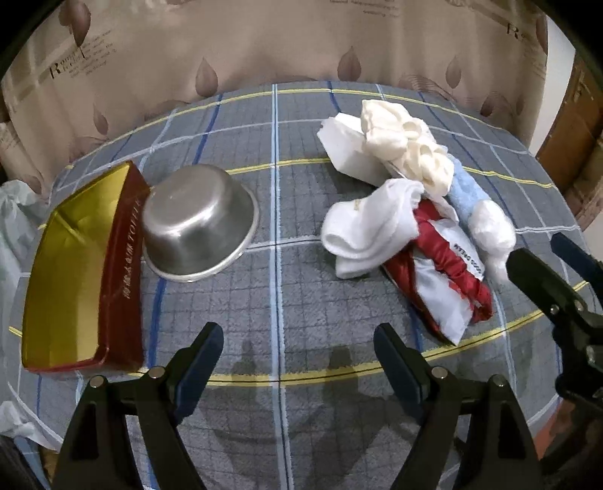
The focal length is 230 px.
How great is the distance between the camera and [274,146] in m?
0.270

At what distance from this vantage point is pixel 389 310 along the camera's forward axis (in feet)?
0.533

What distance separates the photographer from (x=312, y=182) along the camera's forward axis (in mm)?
232

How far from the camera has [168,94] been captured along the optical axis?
0.331 metres

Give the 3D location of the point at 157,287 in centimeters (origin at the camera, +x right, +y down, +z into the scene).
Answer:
(-12.5, 2.4, 18.0)

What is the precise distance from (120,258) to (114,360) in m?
0.088

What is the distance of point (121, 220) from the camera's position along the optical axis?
0.171 metres

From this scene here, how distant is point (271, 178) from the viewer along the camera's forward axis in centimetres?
23.9

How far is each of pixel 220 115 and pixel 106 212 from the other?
244mm

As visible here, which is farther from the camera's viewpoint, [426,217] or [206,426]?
[426,217]

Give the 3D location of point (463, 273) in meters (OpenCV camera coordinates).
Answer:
(0.128, 0.010, 0.146)

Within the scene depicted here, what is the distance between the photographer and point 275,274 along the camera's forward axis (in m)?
0.183

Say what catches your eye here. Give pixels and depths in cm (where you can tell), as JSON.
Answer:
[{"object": "box", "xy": [75, 264]}, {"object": "bowl", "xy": [199, 221], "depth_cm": 16.8}]

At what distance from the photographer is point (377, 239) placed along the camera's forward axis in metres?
0.139

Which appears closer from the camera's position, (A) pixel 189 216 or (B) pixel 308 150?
(A) pixel 189 216

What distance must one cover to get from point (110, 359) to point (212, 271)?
0.112 meters

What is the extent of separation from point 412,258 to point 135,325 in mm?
228

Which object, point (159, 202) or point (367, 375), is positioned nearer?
point (367, 375)
